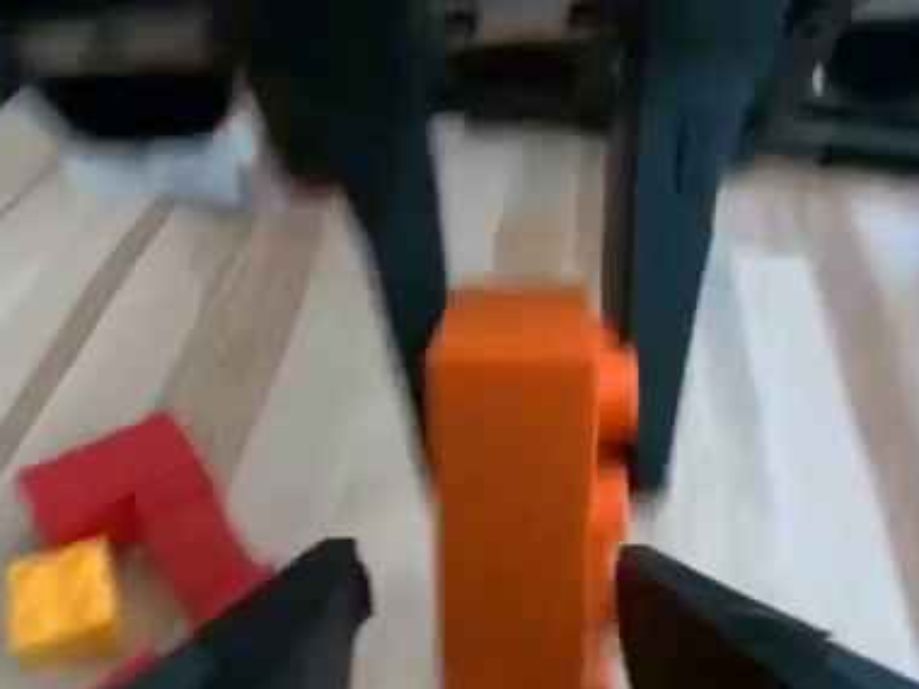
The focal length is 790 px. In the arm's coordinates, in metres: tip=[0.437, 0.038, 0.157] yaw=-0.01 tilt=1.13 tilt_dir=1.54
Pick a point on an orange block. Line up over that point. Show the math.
Orange block: at (533, 375)
Going straight down, the gripper lands at: (494, 575)
Gap right in the picture ≈ 0.000 m
Gap up in the picture ≈ 0.004 m
Picture right, in the arm's axes = (cos(yaw), sin(yaw)) = (cos(-0.01), sin(-0.01)) = (1.000, -0.010)
Picture up, in the arm's axes = (-sin(yaw), cos(yaw)) = (0.010, 1.000)
Move = gap right * picture right + gap up * picture up = 0.000 * (1.000, -0.010) + 0.004 * (0.010, 1.000) = (0.000, 0.004) m
New position = tip + move = (0.437, 0.038) + (0.000, 0.004) = (0.437, 0.042) m
Length of the move = sqrt(0.000^2 + 0.004^2) = 0.004 m
Lined up before the move (within 0.02 m)? 0.004 < 0.02, so yes
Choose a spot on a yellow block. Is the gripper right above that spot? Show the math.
Yellow block: at (64, 608)
Going straight down, the gripper lands at: (494, 575)
Gap right in the picture ≈ -0.119 m
Gap up in the picture ≈ 0.074 m, after correcting for the viewing angle (in raw pixels, the point is below the landing spot)
Picture right, in the arm's axes = (cos(yaw), sin(yaw)) = (cos(-0.01), sin(-0.01)) = (1.000, -0.010)
Picture up, in the arm's axes = (-sin(yaw), cos(yaw)) = (0.010, 1.000)
Move = gap right * picture right + gap up * picture up = -0.119 * (1.000, -0.010) + 0.074 * (0.010, 1.000) = (-0.118, 0.075) m
New position = tip + move = (0.437, 0.038) + (-0.118, 0.075) = (0.319, 0.113) m
Length of the move = sqrt((-0.118)^2 + 0.075^2) = 0.140 m
Lined up (within 0.02 m)? 0.140 >= 0.02, so no
